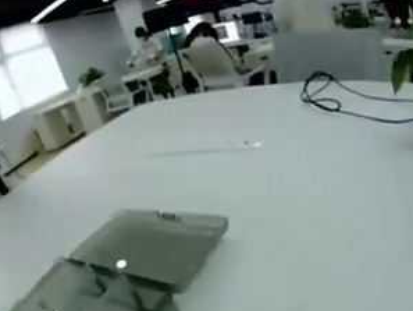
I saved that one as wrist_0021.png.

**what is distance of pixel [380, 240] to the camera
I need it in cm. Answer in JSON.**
{"result_cm": 27.4}

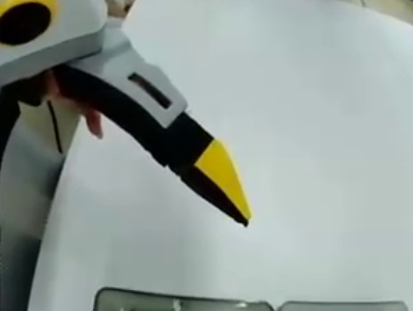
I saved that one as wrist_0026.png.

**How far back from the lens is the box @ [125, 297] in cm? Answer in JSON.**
{"result_cm": 16.4}

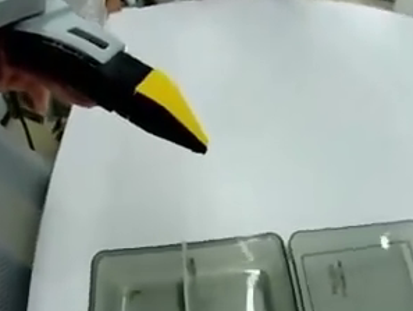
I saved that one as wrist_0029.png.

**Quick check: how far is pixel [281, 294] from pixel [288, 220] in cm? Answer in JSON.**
{"result_cm": 7.0}

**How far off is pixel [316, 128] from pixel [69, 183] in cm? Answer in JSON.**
{"result_cm": 25.4}

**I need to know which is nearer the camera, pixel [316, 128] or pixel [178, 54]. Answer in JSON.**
{"result": "pixel [316, 128]"}

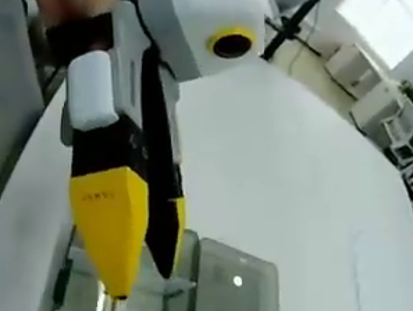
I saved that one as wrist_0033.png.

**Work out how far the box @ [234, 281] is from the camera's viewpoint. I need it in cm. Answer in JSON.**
{"result_cm": 29.0}

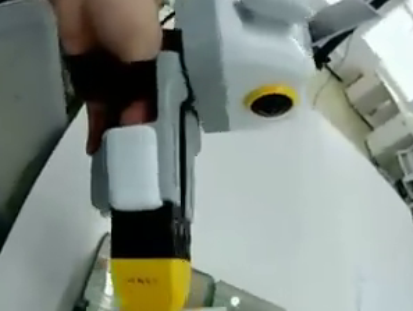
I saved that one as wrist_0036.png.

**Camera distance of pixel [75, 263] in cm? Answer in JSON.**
{"result_cm": 24.0}

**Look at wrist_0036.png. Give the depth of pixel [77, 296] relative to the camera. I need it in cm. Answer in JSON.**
{"result_cm": 22.3}

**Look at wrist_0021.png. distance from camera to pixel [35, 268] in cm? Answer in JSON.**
{"result_cm": 37.0}

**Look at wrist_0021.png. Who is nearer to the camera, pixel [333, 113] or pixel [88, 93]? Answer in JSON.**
{"result": "pixel [333, 113]"}

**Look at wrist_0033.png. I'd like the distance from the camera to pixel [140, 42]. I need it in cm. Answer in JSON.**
{"result_cm": 13.9}

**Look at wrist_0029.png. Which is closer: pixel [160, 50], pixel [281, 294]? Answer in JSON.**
{"result": "pixel [281, 294]"}

